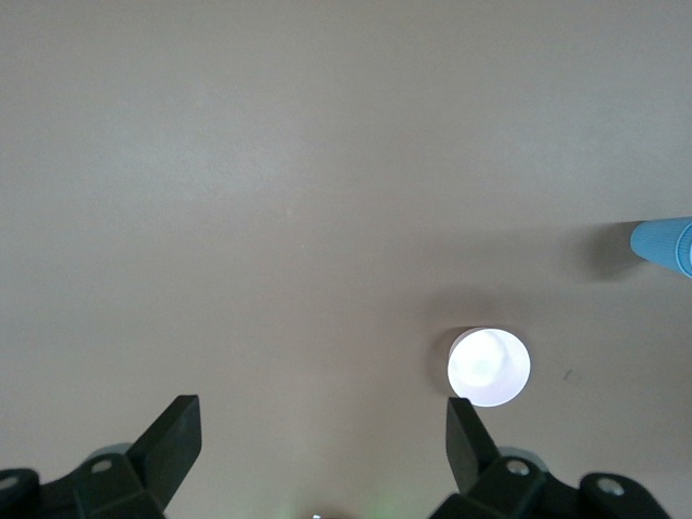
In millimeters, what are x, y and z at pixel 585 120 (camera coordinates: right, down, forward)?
(331, -201, 582)

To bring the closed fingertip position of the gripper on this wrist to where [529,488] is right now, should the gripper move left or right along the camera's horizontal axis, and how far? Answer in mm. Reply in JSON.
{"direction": "right", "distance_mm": 52}

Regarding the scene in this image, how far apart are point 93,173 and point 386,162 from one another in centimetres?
42.1

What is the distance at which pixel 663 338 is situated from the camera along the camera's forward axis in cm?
63.4

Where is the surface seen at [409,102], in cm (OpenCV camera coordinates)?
(8.3, -22.5, 58.0)

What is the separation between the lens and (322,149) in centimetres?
59.1

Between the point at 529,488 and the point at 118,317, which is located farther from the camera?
the point at 118,317

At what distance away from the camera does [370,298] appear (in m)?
0.63

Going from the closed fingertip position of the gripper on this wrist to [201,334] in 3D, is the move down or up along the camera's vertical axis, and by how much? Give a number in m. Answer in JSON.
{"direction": "down", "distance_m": 0.045}

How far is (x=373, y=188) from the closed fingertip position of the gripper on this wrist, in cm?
47.0

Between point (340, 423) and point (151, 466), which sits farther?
point (340, 423)

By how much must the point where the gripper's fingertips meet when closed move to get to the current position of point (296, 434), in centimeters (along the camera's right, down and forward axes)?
(-7.3, 20.8, 49.9)

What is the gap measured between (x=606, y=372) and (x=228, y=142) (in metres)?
0.66

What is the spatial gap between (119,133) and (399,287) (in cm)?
45.7

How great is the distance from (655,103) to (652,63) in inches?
2.09

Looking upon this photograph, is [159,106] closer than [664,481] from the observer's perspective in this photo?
Yes

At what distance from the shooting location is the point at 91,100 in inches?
22.90

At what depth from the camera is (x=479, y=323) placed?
2.073 ft

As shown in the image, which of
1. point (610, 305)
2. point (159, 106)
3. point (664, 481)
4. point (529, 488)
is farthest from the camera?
point (664, 481)

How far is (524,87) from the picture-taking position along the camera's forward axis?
0.57 metres

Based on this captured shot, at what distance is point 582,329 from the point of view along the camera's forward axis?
0.63 metres

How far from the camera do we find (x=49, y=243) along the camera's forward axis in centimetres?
61.5

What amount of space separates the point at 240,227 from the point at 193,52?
247 mm

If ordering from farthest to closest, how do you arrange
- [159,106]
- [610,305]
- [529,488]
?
[610,305] > [159,106] > [529,488]

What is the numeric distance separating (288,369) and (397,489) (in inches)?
10.62

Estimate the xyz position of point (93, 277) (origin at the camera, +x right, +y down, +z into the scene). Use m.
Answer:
(-0.383, 0.020, 0.623)

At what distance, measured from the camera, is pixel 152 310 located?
631 mm
